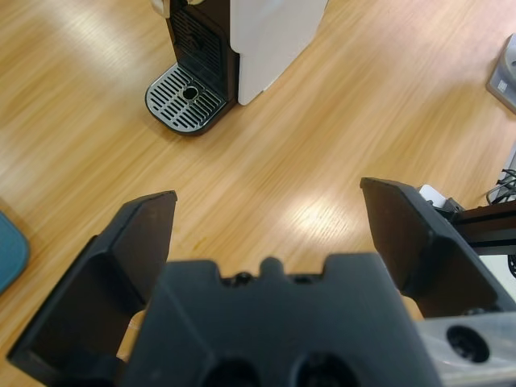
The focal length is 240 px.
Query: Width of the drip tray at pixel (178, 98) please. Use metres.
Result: 0.083 m
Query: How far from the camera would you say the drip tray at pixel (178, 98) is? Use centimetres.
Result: 29.7 cm
